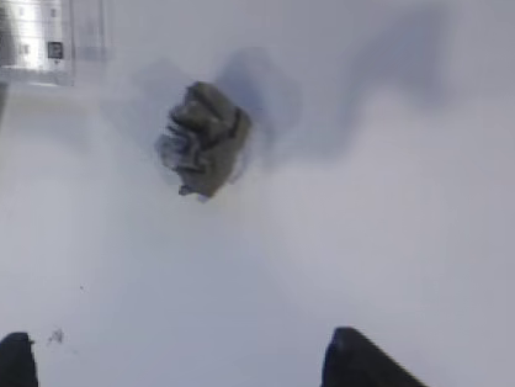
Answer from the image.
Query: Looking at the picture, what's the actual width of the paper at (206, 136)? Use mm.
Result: 24 mm.
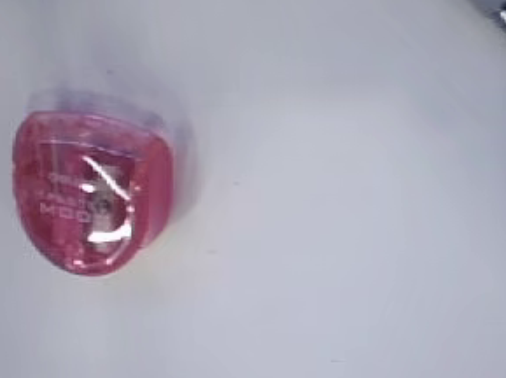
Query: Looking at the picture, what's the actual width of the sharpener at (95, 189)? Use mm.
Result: 39 mm.
